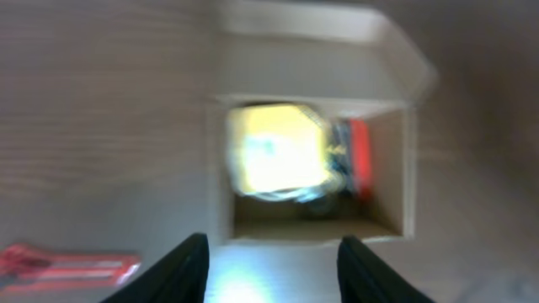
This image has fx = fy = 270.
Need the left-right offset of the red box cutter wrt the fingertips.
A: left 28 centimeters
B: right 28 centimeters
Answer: A
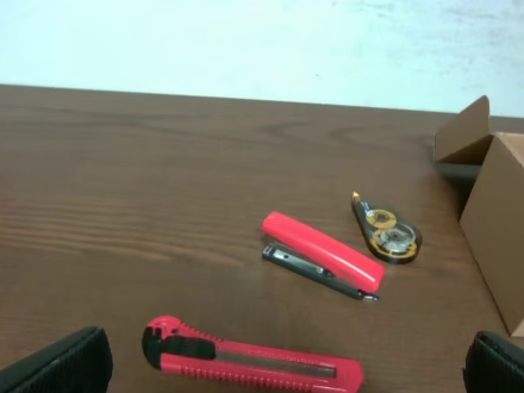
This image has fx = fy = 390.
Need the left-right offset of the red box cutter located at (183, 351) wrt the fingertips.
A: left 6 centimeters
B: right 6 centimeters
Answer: A
